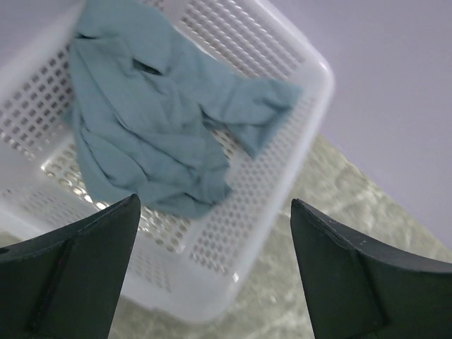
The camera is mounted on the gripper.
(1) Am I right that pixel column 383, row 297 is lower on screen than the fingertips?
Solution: yes
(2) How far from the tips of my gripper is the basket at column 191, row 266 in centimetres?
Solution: 18.3 cm
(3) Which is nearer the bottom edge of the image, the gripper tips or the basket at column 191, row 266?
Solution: the basket at column 191, row 266
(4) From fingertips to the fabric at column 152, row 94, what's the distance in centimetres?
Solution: 18.3 cm
